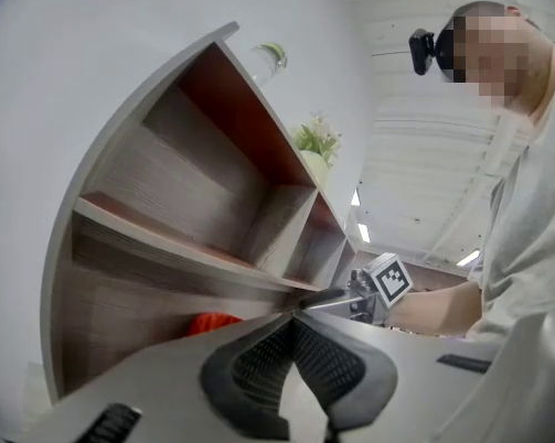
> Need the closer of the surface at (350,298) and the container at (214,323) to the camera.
surface at (350,298)
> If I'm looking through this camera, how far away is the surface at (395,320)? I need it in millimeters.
219
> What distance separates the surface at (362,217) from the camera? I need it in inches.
149.5
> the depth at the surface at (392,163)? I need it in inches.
79.8
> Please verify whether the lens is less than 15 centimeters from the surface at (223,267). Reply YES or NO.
NO
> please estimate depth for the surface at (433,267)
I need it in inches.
144.0
